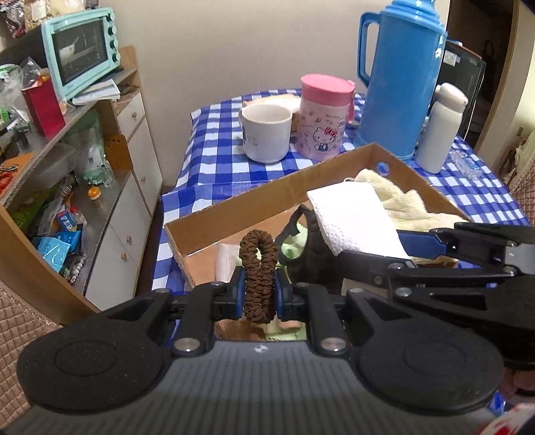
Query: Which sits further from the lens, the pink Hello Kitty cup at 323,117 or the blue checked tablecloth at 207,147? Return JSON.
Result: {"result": "blue checked tablecloth"}
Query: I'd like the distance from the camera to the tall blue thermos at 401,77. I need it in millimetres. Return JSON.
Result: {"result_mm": 319}
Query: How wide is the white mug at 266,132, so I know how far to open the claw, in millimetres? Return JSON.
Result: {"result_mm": 78}
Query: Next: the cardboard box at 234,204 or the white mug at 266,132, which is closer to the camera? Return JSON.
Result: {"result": "cardboard box"}
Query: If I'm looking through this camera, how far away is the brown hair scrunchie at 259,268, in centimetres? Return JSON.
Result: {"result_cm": 14.6}
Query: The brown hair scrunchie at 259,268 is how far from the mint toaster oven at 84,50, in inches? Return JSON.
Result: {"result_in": 38.6}
